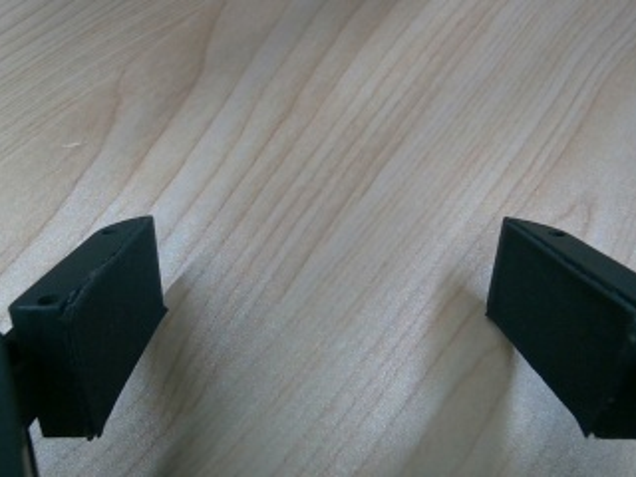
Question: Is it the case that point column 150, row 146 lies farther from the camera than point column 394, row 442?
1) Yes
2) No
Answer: 1) Yes

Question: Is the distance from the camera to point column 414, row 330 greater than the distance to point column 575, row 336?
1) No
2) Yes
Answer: 2) Yes

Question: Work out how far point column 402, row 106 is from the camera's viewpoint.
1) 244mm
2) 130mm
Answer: 2) 130mm

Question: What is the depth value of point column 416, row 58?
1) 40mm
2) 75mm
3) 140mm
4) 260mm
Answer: 3) 140mm

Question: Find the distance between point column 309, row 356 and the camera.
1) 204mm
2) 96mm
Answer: 2) 96mm

